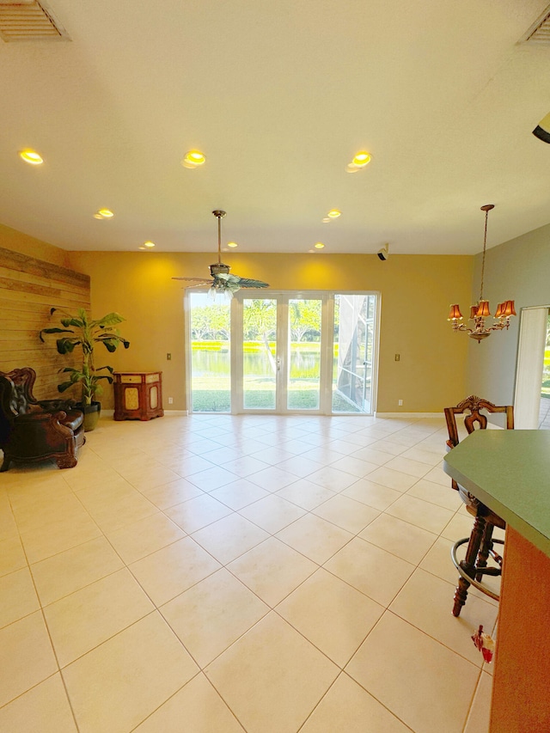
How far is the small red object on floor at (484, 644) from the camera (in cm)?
122.8
